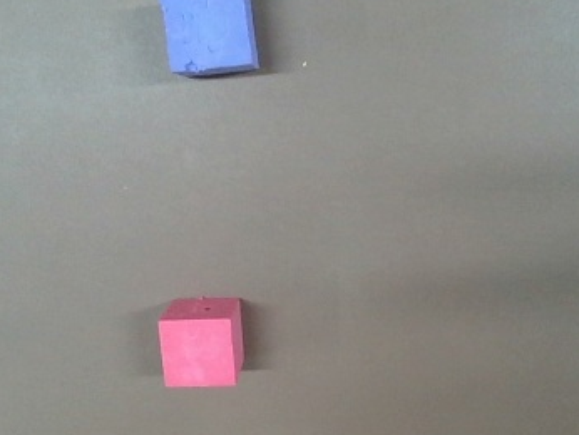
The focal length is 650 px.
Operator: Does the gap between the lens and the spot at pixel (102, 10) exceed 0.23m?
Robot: Yes
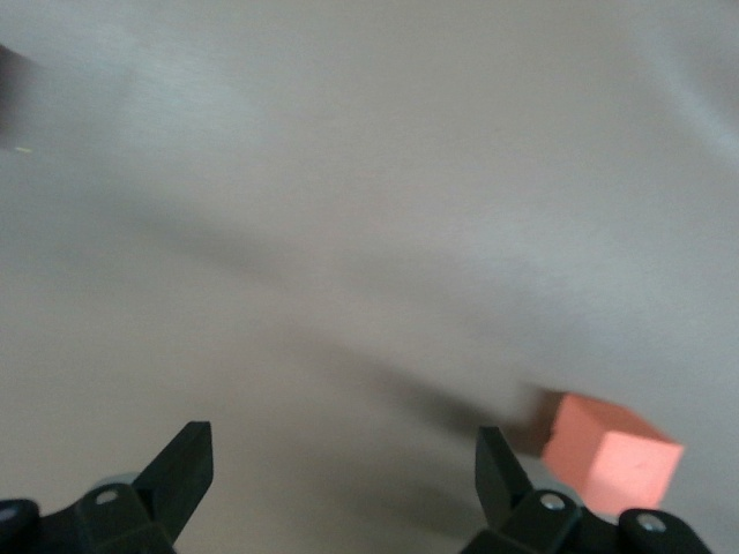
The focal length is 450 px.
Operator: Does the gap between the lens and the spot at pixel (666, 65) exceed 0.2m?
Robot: Yes
